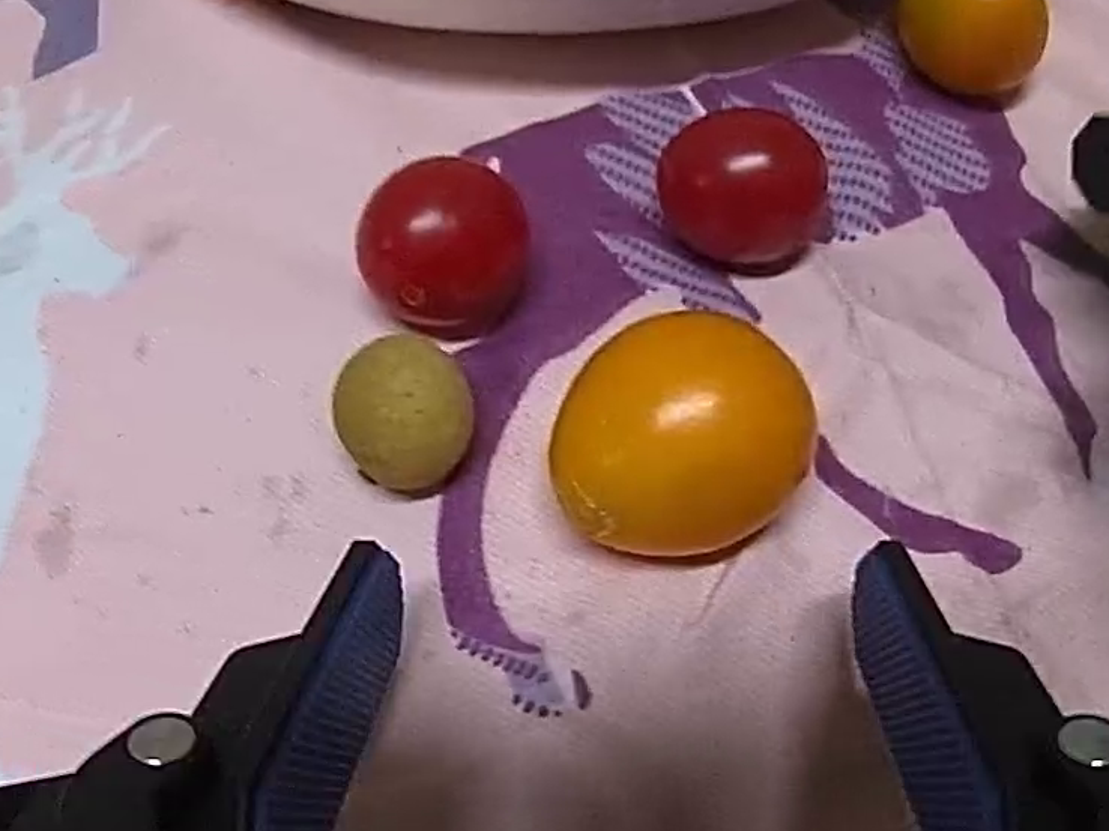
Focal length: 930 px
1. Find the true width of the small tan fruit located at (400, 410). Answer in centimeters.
~2 centimeters
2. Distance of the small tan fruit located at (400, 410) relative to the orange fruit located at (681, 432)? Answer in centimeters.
~4 centimeters
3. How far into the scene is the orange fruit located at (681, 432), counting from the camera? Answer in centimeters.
~12 centimeters
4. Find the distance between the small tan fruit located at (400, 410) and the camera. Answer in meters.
~0.14 meters
